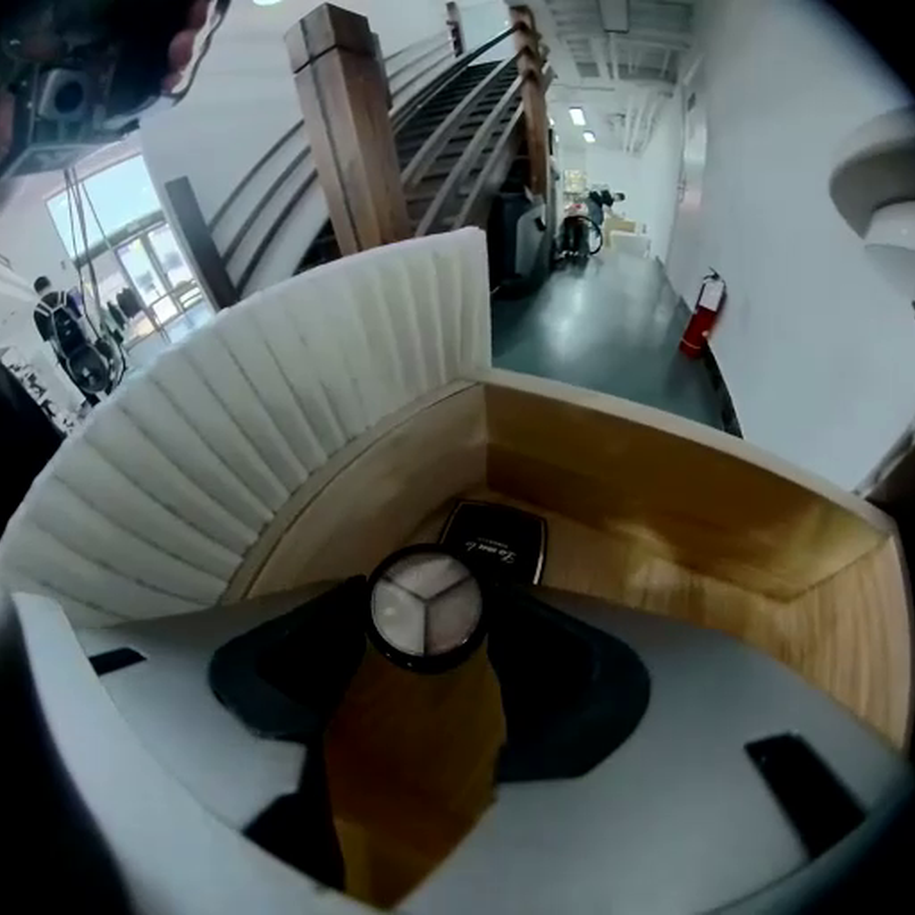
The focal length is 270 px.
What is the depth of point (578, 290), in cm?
178.4
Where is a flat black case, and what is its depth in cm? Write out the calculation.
Pixel: (495, 538)
Edge pixels: (447, 522), (546, 555)
Size in the image = sqrt((546 - 447)^2 + (555 - 522)^2) = 104 px
Actual size: about 6.7 cm
Depth = focal length * actual size / size in the image = 270 * 6.7 / 104 = 17.4 cm
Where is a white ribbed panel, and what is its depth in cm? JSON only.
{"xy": [270, 429], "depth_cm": 8.9}
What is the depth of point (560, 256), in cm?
228.4
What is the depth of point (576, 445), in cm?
13.6
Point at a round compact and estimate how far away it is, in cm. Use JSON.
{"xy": [426, 604], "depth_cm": 9.1}
